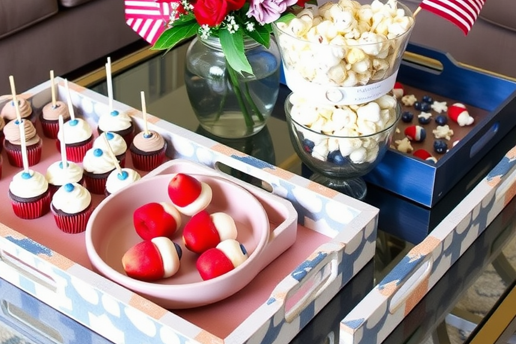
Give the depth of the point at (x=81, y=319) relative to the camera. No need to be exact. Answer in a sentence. Its depth is about 1.7 m.
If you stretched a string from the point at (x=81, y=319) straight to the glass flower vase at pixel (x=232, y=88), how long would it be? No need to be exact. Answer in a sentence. It's about 0.5 m.
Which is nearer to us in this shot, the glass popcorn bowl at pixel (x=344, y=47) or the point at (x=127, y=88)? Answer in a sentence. I'd say the glass popcorn bowl at pixel (x=344, y=47).
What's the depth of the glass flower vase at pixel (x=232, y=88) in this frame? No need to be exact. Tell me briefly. Estimated at 2.0 m.
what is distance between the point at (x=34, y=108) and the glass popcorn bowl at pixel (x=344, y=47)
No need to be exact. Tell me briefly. About 0.5 m.
